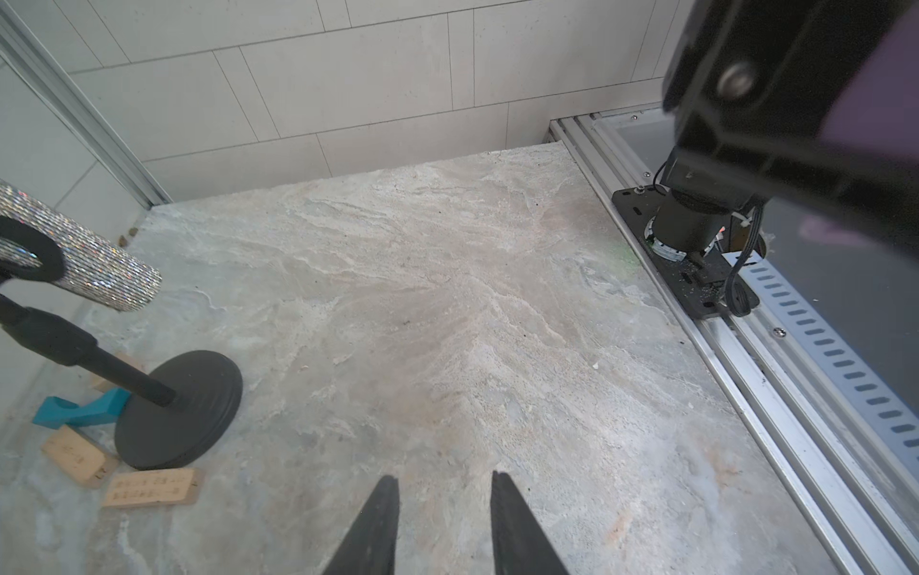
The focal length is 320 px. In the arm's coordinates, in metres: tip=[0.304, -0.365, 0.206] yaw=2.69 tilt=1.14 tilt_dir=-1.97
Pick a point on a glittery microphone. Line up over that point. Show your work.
Glittery microphone: pixel (106, 276)
Going straight down, the gripper lands at: (475, 538)
Error right in the image ≈ -0.240 m
Error up in the image ≈ 0.131 m
Image right, in the arm's axes = (cos(yaw), sin(yaw)) = (cos(2.69), sin(2.69)) = (-0.900, 0.436)
Image up, in the arm's axes = (-sin(yaw), cos(yaw)) = (-0.436, -0.900)
Move = error right × image right + error up × image up = -0.240 × (-0.900, 0.436) + 0.131 × (-0.436, -0.900) = (0.159, -0.223) m
Target = tip + move = (0.304, -0.365) + (0.159, -0.223) = (0.463, -0.588) m
Distance to move = √(0.159² + (-0.223)²) = 0.274 m
Lined up before moving (within 0.02 m)? 0.274 ≥ 0.02, so no
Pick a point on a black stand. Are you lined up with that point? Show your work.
Black stand: pixel (183, 402)
Going straight down, the gripper lands at: (475, 538)
Error right in the image ≈ -0.277 m
Error up in the image ≈ 0.103 m
Image right, in the arm's axes = (cos(yaw), sin(yaw)) = (cos(2.69), sin(2.69)) = (-0.900, 0.436)
Image up, in the arm's axes = (-sin(yaw), cos(yaw)) = (-0.436, -0.900)
Move = error right × image right + error up × image up = -0.277 × (-0.900, 0.436) + 0.103 × (-0.436, -0.900) = (0.204, -0.213) m
Target = tip + move = (0.304, -0.365) + (0.204, -0.213) = (0.508, -0.578) m
Distance to move = √(0.204² + (-0.213)²) = 0.295 m
Lined up (within 0.02 m)? 0.295 ≥ 0.02, so no
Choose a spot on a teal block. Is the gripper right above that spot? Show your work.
Teal block: pixel (106, 404)
Going straight down, the gripper lands at: (475, 538)
Error right in the image ≈ -0.350 m
Error up in the image ≈ 0.101 m
Image right, in the arm's axes = (cos(yaw), sin(yaw)) = (cos(2.69), sin(2.69)) = (-0.900, 0.436)
Image up, in the arm's axes = (-sin(yaw), cos(yaw)) = (-0.436, -0.900)
Move = error right × image right + error up × image up = -0.350 × (-0.900, 0.436) + 0.101 × (-0.436, -0.900) = (0.271, -0.243) m
Target = tip + move = (0.304, -0.365) + (0.271, -0.243) = (0.575, -0.608) m
Distance to move = √(0.271² + (-0.243)²) = 0.364 m
Lined up (within 0.02 m)? 0.364 ≥ 0.02, so no
